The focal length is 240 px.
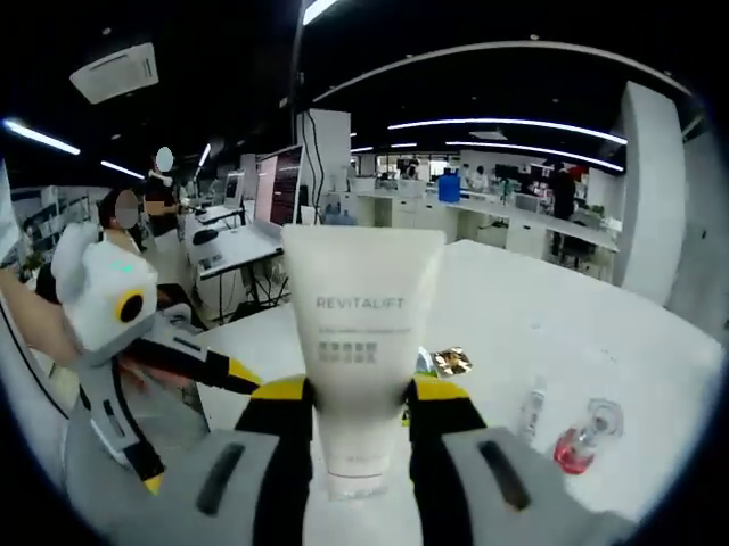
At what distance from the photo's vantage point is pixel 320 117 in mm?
3871

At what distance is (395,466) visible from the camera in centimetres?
20.4

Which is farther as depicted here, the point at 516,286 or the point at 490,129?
the point at 490,129

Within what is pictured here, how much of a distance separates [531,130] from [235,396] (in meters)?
6.120

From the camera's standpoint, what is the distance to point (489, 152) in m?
4.466

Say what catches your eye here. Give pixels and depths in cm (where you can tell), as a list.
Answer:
- white tube (362,330): 8.8 cm
- small clear bottle (530,410)
- red-tinted bottle (576,446)
- gold sachet (452,362): 36.2 cm

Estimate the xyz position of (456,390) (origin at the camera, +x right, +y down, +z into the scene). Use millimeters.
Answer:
(39, 50, 86)

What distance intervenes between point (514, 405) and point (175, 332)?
0.423 metres

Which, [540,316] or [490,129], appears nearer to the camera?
[540,316]

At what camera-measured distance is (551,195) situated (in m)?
3.248

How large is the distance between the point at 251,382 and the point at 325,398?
122mm

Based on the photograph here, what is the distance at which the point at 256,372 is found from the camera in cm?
34.5

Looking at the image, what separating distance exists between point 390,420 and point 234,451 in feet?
0.262

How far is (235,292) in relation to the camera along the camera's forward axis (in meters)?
1.649

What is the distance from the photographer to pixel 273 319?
498 mm

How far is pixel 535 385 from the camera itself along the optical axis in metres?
0.283

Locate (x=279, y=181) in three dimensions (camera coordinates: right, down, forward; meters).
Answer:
(-0.228, -0.249, 0.599)

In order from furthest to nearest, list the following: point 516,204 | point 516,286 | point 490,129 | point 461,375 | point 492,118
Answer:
1. point 490,129
2. point 492,118
3. point 516,204
4. point 516,286
5. point 461,375
